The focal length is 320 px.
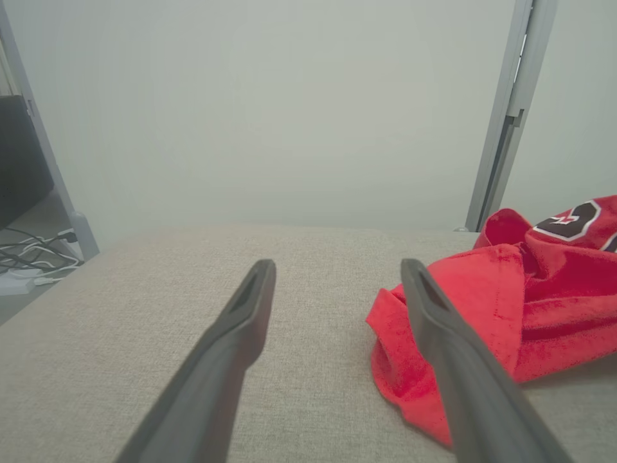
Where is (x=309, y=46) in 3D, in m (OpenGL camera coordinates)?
(0.001, 0.309, -0.523)

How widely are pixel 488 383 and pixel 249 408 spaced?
0.19 m

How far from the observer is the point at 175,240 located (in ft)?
1.42

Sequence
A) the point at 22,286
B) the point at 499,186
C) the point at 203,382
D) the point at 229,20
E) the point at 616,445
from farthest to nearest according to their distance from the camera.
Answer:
the point at 22,286
the point at 499,186
the point at 229,20
the point at 616,445
the point at 203,382

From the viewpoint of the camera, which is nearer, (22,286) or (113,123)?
(113,123)

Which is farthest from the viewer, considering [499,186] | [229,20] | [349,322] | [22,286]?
[22,286]

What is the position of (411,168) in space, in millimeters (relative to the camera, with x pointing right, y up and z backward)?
(205, 125, -612)

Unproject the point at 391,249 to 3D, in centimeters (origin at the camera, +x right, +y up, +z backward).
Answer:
(10.1, -2.2, -38.3)

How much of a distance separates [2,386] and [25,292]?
1020 millimetres

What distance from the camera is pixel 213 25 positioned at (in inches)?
20.14

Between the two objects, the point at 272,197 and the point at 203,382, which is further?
the point at 272,197

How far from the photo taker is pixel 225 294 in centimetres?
31.9

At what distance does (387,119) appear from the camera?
1.881 feet

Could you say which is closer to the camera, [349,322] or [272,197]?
[349,322]

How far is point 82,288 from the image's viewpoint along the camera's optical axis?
0.35 meters

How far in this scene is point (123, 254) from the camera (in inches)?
15.98

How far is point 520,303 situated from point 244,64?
1.767 feet

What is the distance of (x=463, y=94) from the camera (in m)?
0.54

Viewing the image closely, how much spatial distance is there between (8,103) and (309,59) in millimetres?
1466

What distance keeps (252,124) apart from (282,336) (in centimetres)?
44.2

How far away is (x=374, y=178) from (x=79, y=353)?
52.1cm

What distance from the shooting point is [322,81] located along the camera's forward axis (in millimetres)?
549

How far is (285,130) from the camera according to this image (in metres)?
0.60
